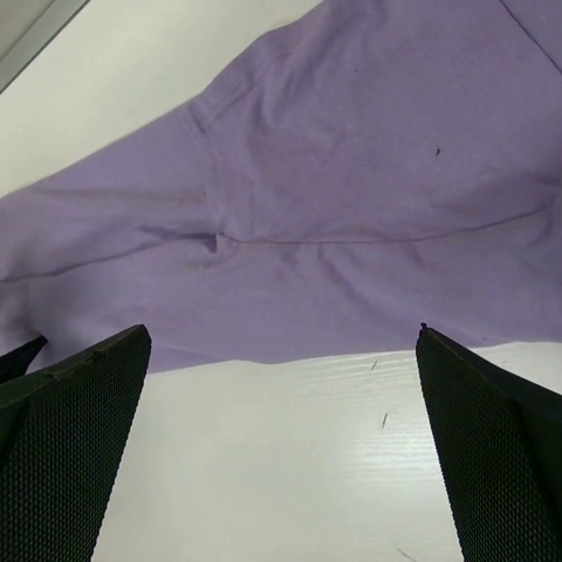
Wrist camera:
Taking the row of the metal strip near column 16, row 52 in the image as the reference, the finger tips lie below it.
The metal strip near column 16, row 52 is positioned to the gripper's left.
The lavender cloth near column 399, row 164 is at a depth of 24.9 cm.
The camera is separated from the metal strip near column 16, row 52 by 40.5 cm.
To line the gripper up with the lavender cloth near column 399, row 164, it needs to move 5.9 cm to the right.
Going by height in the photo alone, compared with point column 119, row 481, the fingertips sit higher.
